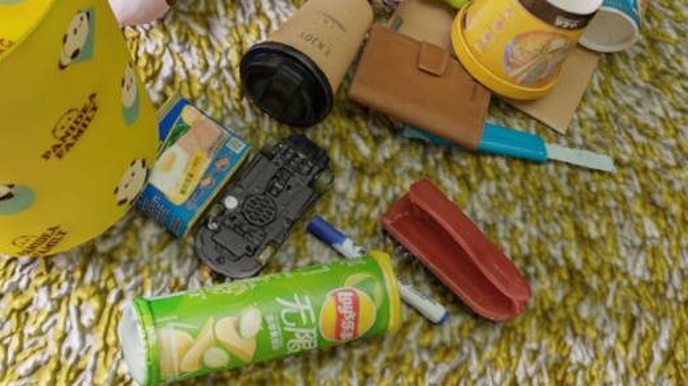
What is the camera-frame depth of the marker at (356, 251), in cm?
105.9
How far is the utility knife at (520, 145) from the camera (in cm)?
116.6
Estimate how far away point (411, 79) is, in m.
1.135
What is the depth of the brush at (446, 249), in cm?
106.2
